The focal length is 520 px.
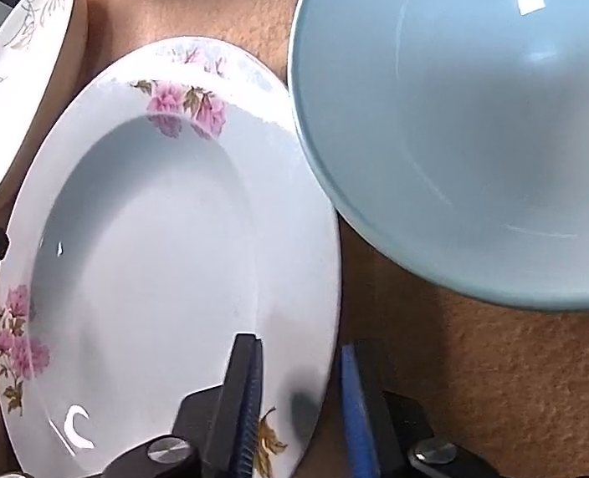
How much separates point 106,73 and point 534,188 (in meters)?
0.186

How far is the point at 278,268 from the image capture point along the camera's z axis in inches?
5.35

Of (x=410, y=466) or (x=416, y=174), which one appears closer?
(x=410, y=466)

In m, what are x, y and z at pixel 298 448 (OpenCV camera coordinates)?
(0.001, 0.052, 0.120)

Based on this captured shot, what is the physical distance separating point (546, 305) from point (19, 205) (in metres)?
0.243

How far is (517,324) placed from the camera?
4.92 inches

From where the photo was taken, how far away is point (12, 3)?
1.136ft

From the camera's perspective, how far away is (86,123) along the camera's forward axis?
216 millimetres

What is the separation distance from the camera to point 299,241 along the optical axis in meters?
0.132

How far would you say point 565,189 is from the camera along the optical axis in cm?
10.3

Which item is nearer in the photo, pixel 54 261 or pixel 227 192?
pixel 227 192

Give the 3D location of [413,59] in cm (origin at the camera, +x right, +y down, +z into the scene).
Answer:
(2.8, -4.3, 11.6)

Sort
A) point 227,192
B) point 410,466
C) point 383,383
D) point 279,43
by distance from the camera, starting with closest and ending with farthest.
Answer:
point 410,466 → point 383,383 → point 227,192 → point 279,43

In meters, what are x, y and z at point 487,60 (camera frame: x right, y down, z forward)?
(0.049, -0.045, 0.118)

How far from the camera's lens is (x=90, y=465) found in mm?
180

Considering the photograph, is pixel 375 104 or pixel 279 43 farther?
pixel 279 43

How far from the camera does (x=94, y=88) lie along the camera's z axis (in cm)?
21.6

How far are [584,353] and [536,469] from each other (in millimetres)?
32

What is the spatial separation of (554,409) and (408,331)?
0.047m

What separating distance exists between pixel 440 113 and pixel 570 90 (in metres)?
0.034

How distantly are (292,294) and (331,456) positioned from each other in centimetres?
5.3

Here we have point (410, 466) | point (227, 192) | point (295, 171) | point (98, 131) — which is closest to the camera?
point (410, 466)

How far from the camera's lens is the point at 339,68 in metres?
0.109
